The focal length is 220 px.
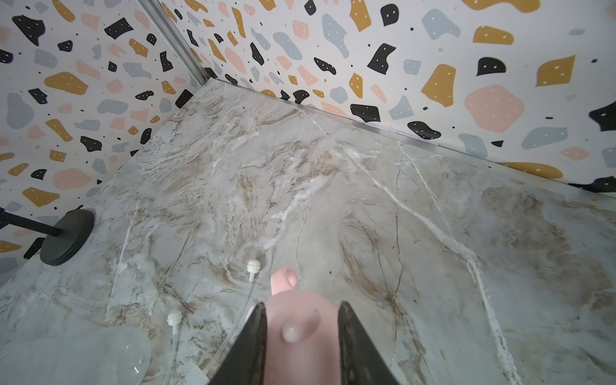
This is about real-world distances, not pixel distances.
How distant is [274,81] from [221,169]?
0.217m

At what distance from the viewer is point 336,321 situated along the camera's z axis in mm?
96

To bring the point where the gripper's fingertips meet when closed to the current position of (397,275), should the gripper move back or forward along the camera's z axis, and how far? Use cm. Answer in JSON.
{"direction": "forward", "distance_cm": 16.0}

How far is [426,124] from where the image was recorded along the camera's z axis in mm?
328

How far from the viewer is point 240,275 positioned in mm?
313

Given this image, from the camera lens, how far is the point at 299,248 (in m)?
0.305

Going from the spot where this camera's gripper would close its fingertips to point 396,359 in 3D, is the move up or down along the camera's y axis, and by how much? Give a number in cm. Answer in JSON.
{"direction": "down", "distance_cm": 11.0}

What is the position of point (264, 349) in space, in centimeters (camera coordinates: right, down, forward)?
(-1.6, 6.0, 8.8)

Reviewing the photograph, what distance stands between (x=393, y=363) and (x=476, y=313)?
96 mm

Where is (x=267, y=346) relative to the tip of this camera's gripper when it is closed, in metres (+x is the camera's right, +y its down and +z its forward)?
(-0.016, 0.010, -0.006)

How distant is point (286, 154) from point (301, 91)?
14.4 centimetres

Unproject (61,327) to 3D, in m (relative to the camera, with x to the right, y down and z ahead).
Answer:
(-0.408, 0.215, 0.362)

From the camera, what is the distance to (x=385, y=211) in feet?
0.967

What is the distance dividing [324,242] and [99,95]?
0.623 metres

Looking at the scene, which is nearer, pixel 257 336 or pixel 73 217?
pixel 257 336

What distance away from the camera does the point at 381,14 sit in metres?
0.255

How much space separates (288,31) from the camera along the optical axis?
14.02 inches

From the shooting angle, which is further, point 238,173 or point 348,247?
point 238,173

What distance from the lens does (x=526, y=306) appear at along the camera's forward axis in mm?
210

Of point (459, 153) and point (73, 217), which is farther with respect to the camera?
point (73, 217)

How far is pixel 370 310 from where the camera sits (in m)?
0.246

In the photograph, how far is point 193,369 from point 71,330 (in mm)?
259

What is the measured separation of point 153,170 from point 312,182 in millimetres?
387

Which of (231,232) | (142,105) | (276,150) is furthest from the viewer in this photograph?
(142,105)

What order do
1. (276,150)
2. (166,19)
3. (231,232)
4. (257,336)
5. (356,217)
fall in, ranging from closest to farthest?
(257,336), (356,217), (231,232), (276,150), (166,19)

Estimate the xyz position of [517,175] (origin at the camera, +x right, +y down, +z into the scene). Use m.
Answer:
(0.273, -0.019, 0.274)

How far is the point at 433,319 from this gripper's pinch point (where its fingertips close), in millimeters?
203
